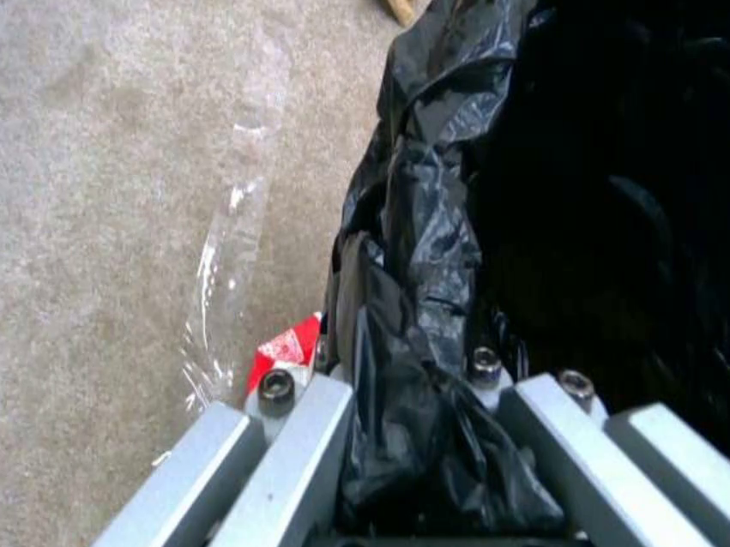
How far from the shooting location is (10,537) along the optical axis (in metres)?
0.274

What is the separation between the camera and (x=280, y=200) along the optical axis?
44.2 cm

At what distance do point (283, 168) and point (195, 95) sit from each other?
10.7cm

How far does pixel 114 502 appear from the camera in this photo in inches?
11.97

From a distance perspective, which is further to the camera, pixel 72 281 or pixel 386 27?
pixel 386 27

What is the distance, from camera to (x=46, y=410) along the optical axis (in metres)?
0.302

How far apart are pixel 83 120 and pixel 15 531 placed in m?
0.257

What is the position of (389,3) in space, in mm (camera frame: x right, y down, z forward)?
(35, -288, 589)

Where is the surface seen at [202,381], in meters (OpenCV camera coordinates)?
(-0.138, 0.069, 0.355)

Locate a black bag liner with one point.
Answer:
[425,238]

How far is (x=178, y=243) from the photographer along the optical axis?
382mm

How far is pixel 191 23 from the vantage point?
1.509ft

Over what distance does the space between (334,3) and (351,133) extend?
163mm

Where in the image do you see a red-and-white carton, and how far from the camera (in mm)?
[288,351], 376 mm

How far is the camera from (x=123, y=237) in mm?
362

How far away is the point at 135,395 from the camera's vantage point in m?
0.330

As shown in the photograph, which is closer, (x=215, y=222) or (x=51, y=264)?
(x=51, y=264)

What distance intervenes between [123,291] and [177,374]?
6.9 cm

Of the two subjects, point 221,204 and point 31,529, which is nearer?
point 31,529
